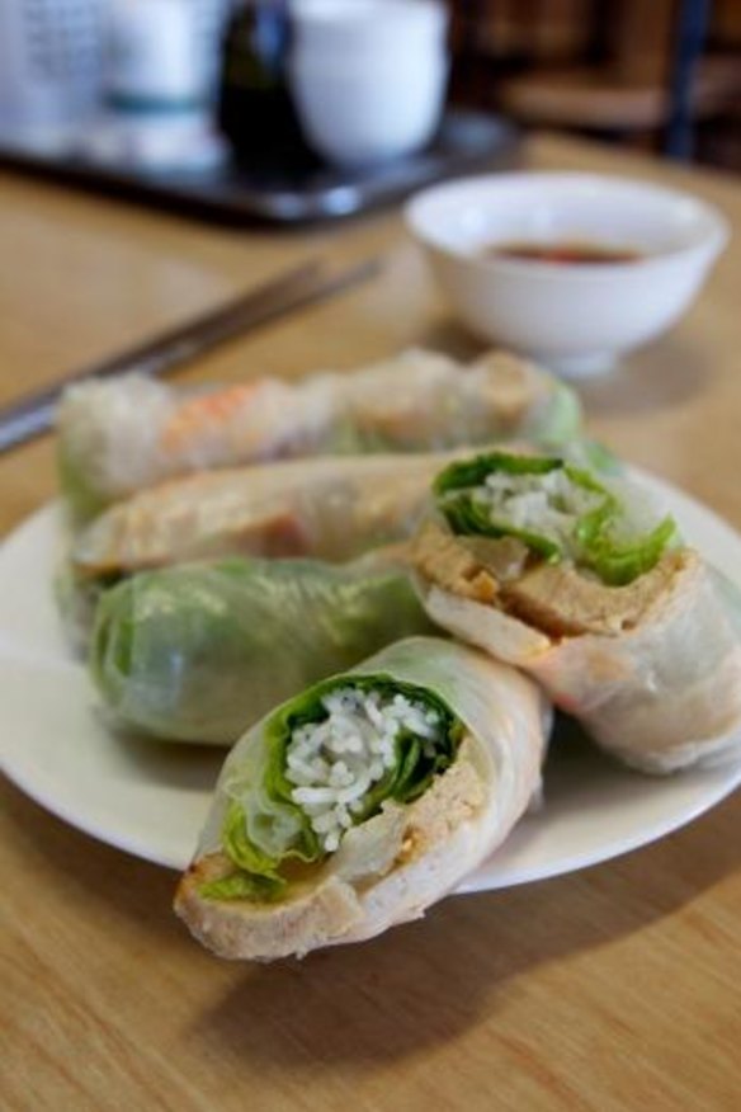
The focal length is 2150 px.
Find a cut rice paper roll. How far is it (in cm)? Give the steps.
Location: (297, 418)
Endpoints: (61, 444), (571, 391)
Span in pixels = sqrt((571 - 61)**2 + (444 - 391)**2) = 513 px
Actual span ~ 13.3 cm
Distance = focal length * actual span / span in pixels = 2150 * 13.3 / 513 = 55.7 cm
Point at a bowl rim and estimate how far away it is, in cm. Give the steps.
Location: (569, 269)
Endpoints: (404, 216), (731, 234)
Span in pixels = sqrt((731 - 404)**2 + (234 - 216)**2) = 327 px
Actual span ~ 10.3 cm
Distance = focal length * actual span / span in pixels = 2150 * 10.3 / 327 = 67.7 cm
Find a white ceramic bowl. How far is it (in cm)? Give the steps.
Location: (566, 292)
Endpoints: (424, 246), (706, 272)
Span in pixels = sqrt((706 - 424)**2 + (272 - 246)**2) = 283 px
Actual span ~ 8.7 cm
Distance = focal length * actual span / span in pixels = 2150 * 8.7 / 283 = 66.1 cm
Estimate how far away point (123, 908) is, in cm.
45.0
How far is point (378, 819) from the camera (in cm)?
40.8
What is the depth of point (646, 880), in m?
0.456
